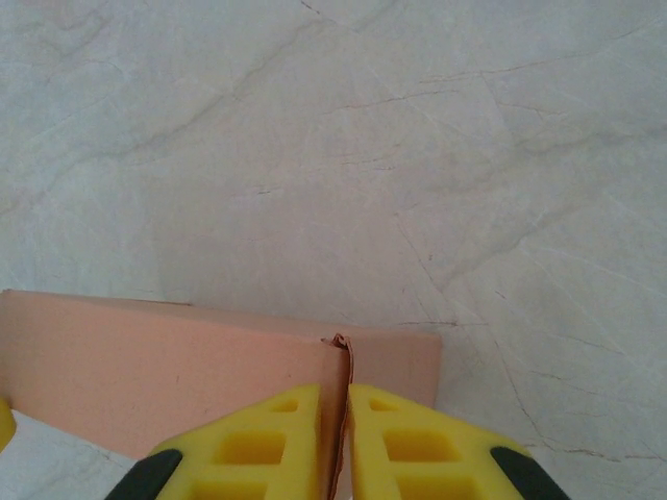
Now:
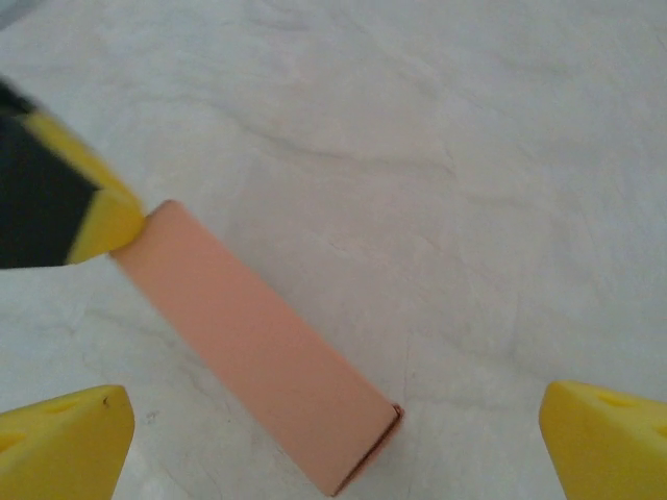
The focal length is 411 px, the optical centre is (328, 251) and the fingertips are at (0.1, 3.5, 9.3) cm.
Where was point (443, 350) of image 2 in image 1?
[443, 205]
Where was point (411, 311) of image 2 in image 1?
[381, 193]
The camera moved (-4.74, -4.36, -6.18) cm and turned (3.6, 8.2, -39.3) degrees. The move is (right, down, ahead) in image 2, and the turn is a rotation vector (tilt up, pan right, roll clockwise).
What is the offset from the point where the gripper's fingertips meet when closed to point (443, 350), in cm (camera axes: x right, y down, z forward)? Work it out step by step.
Match in image 1: (443, 205)
Lens distortion: small
Without the rotation = (443, 205) rotated by (-3.6, -8.2, 39.3) degrees = (381, 292)
Parallax in x = 381 − 443 = -62 px
Pixels from centre = 381 − 328 = 53 px
Depth = (focal length × move right − pixels from centre × move ahead) / parallax = (411 × (-4.74) − 53 × (-6.18)) / (-62) = (-1948.14 − (-327.54)) / (-62) = -1620.6 / (-62) = 26.1 cm
Right of the camera = (x − centre x) × depth / focal length = (443 − 328) × 26.1 / 411 = 7.3 cm
Down from the camera = (y − centre y) × depth / focal length = (350 − 251) × 26.1 / 411 = 6.3 cm
From the fingertips = (right, down, depth) − fingertips = (7.3, 6.3, 26.1) − (0.1, 3.5, 9.3) = (7.2, 2.8, 16.8) cm
If I closed now, would that point be between the fingertips? no
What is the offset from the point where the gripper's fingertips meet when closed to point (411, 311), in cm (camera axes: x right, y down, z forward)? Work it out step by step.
Match in image 1: (381, 193)
Lens distortion: small
Without the rotation = (381, 193) rotated by (-3.6, -8.2, 39.3) degrees = (342, 244)
Parallax in x = 342 − 411 = -69 px
Pixels from centre = 342 − 328 = 14 px
Depth = (focal length × move right − pixels from centre × move ahead) / parallax = (411 × (-4.74) − 14 × (-6.18)) / (-69) = (-1948.14 − (-86.52)) / (-69) = -1861.62 / (-69) = 27.0 cm
Right of the camera = (x − centre x) × depth / focal length = (411 − 328) × 27.0 / 411 = 5.5 cm
Down from the camera = (y − centre y) × depth / focal length = (311 − 251) × 27.0 / 411 = 3.9 cm
From the fingertips = (right, down, depth) − fingertips = (5.5, 3.9, 27.0) − (0.1, 3.5, 9.3) = (5.4, 0.4, 17.7) cm
If I closed now, would that point be between the fingertips? no
